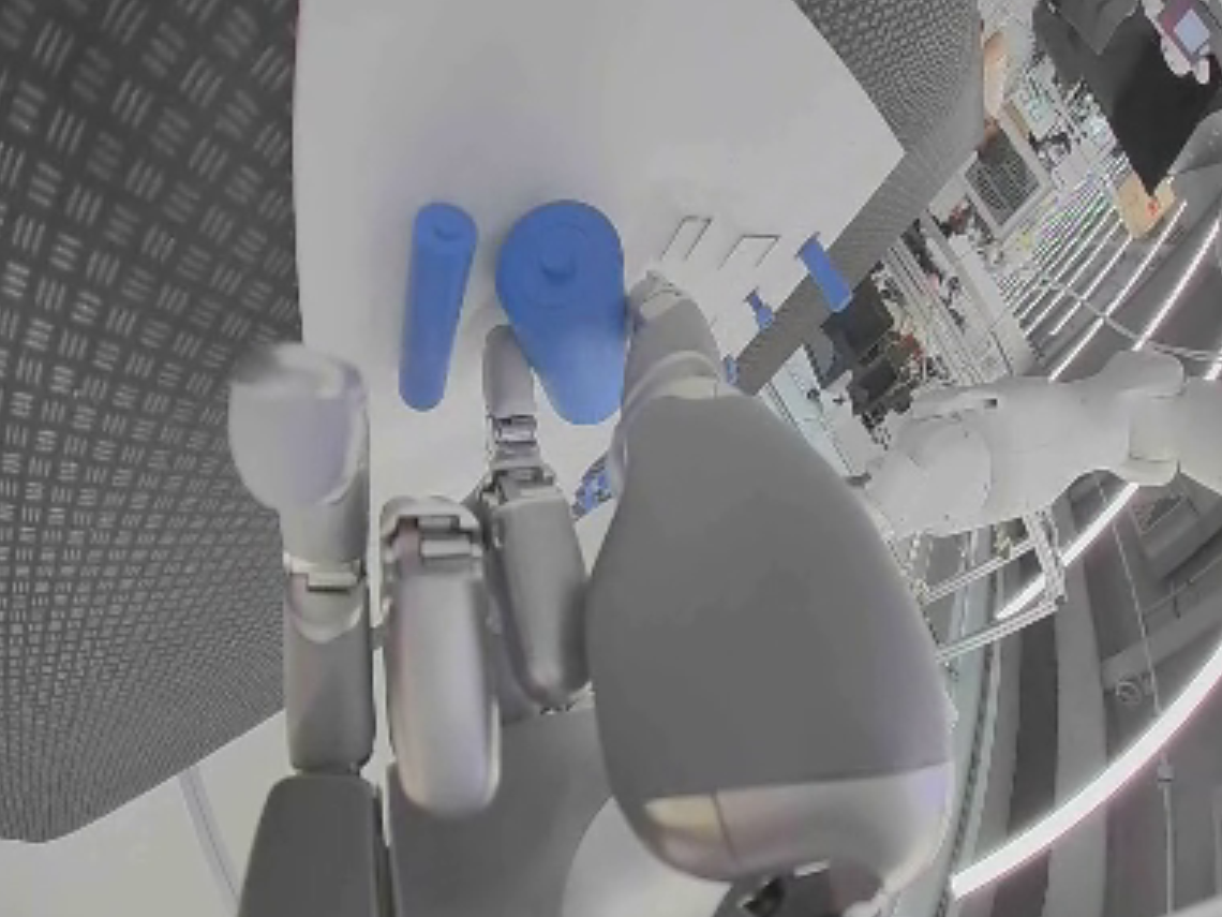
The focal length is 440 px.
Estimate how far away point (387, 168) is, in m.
0.07
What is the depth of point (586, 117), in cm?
9.4
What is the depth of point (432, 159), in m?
0.08
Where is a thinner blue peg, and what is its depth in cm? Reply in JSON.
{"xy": [435, 307], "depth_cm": 8.9}
